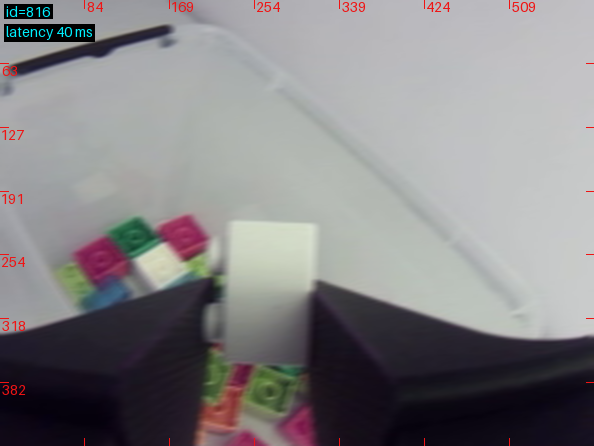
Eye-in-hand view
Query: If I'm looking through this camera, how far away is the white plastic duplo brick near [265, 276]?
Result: 9.0 centimeters.
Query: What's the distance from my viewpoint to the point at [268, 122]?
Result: Around 26.1 centimeters.
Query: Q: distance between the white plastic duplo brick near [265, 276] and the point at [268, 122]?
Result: Around 18.7 centimeters.
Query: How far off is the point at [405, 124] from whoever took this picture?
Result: Its depth is about 47.5 centimeters.
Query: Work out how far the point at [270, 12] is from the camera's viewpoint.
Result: That's 52.8 centimeters.
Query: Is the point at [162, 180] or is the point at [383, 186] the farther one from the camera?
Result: The point at [162, 180] is deeper.
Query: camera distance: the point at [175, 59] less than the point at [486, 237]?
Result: yes
